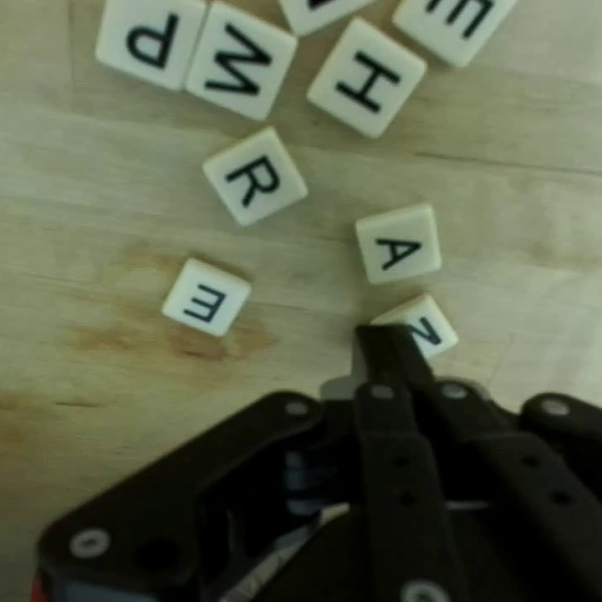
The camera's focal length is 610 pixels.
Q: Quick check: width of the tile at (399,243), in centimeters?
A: 1.9 centimeters.
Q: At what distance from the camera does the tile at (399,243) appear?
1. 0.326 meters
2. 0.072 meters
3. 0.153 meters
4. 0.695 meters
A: 3
